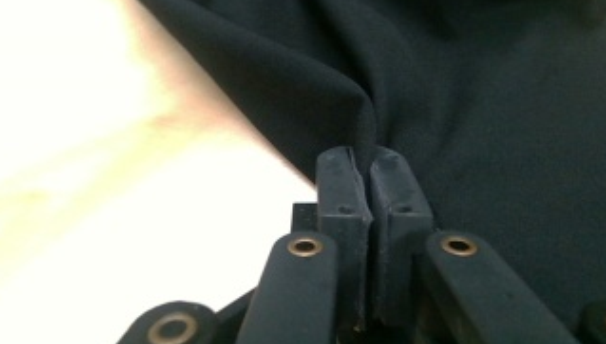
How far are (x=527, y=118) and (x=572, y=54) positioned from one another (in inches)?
1.84

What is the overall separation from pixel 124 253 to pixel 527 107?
16.2 cm

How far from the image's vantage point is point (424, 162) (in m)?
0.149

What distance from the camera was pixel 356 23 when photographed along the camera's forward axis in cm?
16.2

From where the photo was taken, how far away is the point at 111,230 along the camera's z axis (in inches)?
5.28

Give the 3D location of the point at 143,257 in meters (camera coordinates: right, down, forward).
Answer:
(-0.050, 0.027, 0.131)

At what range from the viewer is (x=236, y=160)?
13.8 cm

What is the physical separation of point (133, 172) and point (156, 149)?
11 mm

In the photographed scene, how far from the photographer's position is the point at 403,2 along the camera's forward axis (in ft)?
0.579

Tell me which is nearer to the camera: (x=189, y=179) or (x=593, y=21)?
(x=189, y=179)

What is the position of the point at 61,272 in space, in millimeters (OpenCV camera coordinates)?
(-74, 31, 129)

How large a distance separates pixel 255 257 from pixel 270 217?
0.044 ft

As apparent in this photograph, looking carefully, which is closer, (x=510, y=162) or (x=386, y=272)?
(x=386, y=272)

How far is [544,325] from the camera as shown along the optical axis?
5.3 centimetres

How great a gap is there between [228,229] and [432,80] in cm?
10.1

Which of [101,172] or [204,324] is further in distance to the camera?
[101,172]

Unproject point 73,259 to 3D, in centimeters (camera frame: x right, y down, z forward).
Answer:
(-7.2, 2.7, 13.1)

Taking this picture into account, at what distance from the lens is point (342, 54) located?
16.3 cm

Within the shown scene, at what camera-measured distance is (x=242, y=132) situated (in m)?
0.142

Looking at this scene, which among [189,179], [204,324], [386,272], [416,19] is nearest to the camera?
[204,324]

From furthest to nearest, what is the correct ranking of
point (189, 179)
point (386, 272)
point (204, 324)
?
point (189, 179), point (386, 272), point (204, 324)

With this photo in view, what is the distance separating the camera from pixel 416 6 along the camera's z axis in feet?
0.580
